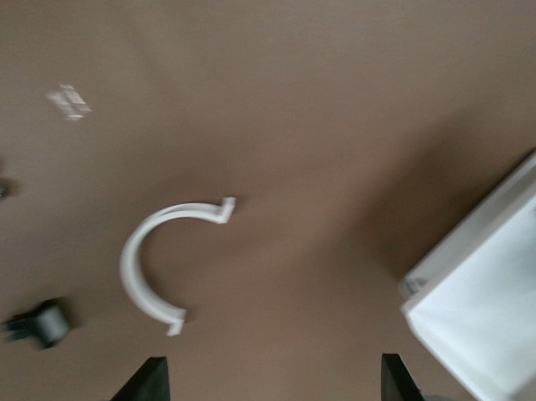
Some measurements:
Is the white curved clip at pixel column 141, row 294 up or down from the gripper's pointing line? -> Down.
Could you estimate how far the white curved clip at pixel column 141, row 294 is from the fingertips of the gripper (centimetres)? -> About 33.4 centimetres.
